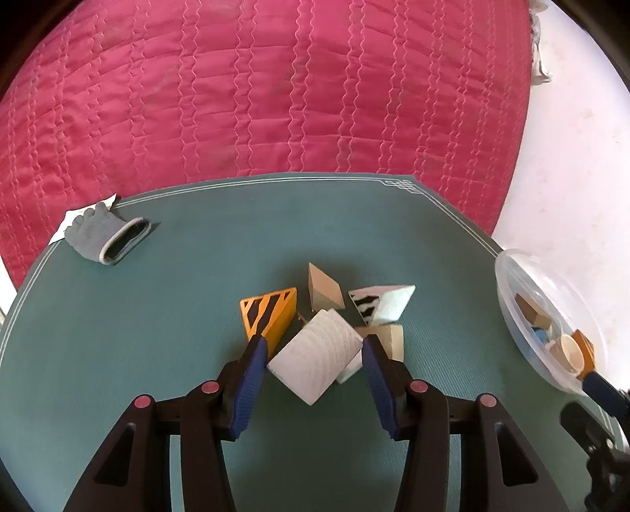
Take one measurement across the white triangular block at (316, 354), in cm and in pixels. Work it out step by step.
True size ≈ 2.8 cm
Endpoints: (296, 334), (338, 375)
Size in pixels = √((338 − 296)² + (375 − 334)²) = 59 px
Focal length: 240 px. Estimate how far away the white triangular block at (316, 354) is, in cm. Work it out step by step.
Distance = focal length × true size / size in pixels = 240 × 2.8 / 59 = 11.4 cm
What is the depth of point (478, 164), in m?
0.523
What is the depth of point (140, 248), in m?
0.235
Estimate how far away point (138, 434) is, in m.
0.047
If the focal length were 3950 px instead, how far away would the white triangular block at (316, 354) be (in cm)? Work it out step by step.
Distance = focal length × true size / size in pixels = 3950 × 2.8 / 59 = 187.5 cm
